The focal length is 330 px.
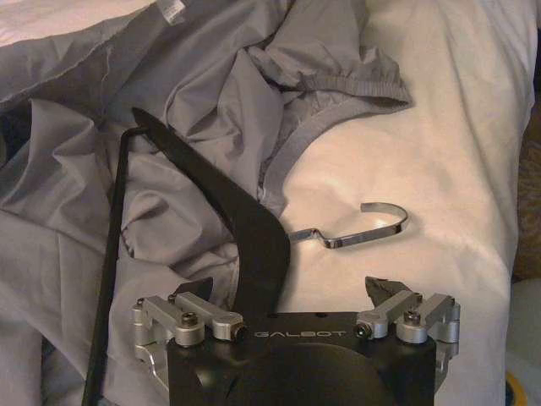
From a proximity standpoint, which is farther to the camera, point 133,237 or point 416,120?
point 416,120

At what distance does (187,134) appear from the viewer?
323mm

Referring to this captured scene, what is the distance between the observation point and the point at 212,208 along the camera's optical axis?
0.261 m

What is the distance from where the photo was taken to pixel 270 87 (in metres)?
0.344

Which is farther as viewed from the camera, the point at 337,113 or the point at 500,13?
the point at 500,13

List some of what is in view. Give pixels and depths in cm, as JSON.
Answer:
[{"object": "sleeve cuff", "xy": [355, 81], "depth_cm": 32.1}]

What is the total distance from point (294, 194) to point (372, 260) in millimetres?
88

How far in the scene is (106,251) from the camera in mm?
238

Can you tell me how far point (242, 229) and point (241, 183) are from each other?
0.044m

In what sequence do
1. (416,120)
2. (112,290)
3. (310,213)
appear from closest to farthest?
(112,290), (310,213), (416,120)

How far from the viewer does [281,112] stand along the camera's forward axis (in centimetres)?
32.3

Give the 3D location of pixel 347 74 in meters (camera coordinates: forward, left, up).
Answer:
(0.320, -0.073, 0.128)

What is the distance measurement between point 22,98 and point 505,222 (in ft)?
1.418

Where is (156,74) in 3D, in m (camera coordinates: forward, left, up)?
(0.375, 0.130, 0.150)

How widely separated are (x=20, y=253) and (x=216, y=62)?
0.845 ft

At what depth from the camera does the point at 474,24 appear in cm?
43.3

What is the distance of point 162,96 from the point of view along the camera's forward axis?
0.362m

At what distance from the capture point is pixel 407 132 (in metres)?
0.329
